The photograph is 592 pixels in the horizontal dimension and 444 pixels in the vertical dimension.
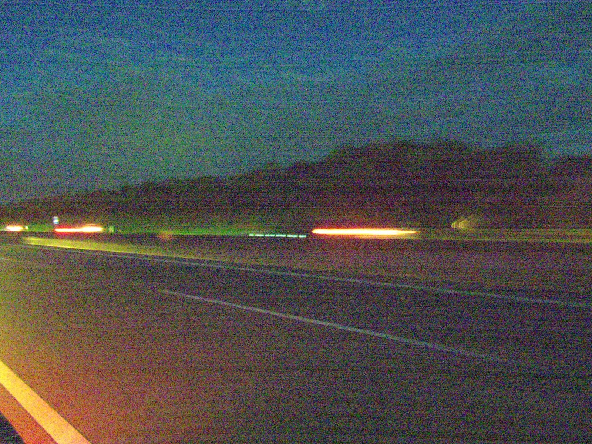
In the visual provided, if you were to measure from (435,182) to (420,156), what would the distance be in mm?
3003

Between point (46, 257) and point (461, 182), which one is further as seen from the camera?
point (461, 182)

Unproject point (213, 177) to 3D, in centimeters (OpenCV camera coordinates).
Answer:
(-1377, -724, 6050)

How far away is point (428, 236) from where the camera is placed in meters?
13.6

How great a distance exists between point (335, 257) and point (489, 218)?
73.8 feet

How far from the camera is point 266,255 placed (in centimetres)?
1269

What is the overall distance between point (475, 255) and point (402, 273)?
1716mm

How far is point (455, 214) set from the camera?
101 feet

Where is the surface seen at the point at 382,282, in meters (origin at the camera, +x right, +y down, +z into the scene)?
(2.00, 1.38, 8.78)

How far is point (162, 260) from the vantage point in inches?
581

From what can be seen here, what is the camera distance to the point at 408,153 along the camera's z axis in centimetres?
3742

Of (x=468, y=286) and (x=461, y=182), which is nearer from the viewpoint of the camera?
(x=468, y=286)

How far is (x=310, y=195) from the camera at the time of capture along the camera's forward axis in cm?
4190

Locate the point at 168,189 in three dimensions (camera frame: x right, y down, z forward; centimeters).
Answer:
(-2232, -545, 6354)

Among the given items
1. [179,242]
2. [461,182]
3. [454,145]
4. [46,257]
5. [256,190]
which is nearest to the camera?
[179,242]

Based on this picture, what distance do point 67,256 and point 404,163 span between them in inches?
1178

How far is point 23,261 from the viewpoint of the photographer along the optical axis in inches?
597

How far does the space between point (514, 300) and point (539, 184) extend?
91.7 ft

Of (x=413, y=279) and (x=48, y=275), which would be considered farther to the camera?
(x=48, y=275)

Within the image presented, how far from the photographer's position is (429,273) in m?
9.25

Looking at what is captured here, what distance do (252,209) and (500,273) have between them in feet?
134

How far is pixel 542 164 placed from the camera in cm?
3637

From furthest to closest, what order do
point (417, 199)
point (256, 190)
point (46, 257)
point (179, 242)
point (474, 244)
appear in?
point (256, 190), point (417, 199), point (46, 257), point (179, 242), point (474, 244)
